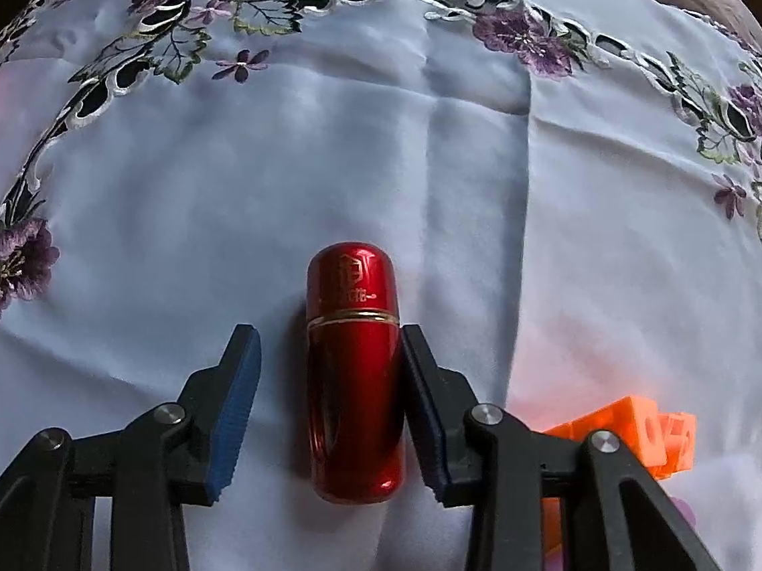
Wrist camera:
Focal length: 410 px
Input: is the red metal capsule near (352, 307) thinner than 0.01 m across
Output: No
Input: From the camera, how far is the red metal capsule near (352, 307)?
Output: 10.4 cm
